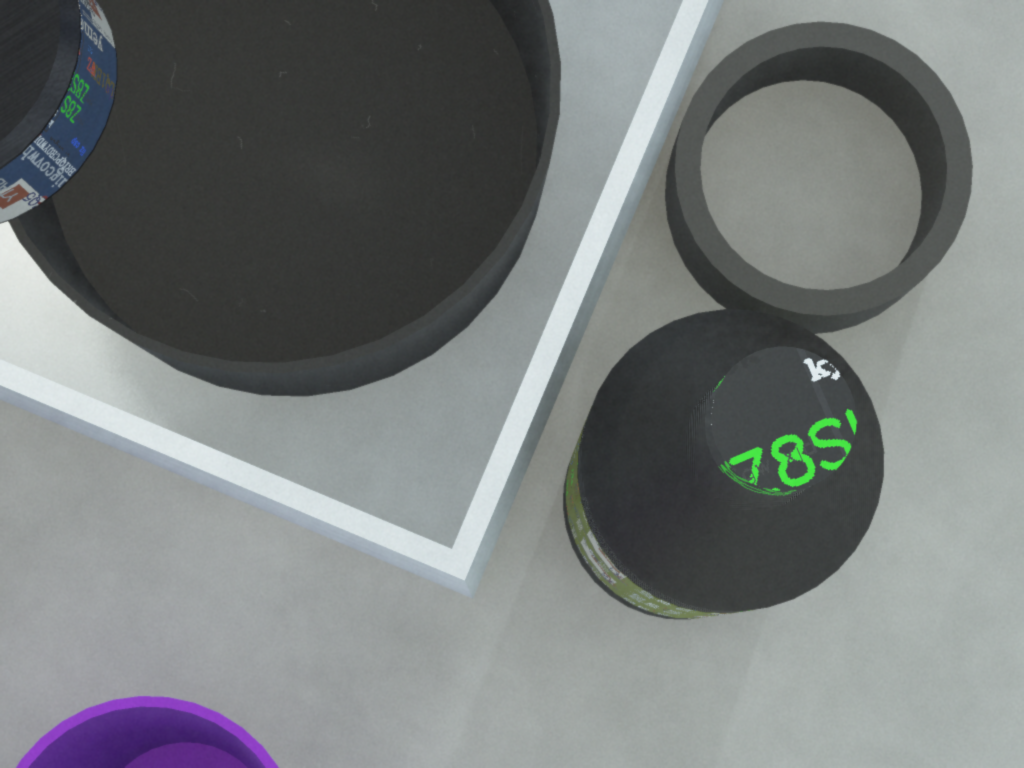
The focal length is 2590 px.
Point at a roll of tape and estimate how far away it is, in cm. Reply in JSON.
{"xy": [860, 74], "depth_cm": 82.4}
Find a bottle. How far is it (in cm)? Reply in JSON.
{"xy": [723, 467], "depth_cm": 54.4}
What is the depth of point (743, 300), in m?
0.807
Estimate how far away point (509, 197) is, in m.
0.836
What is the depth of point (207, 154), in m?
0.837
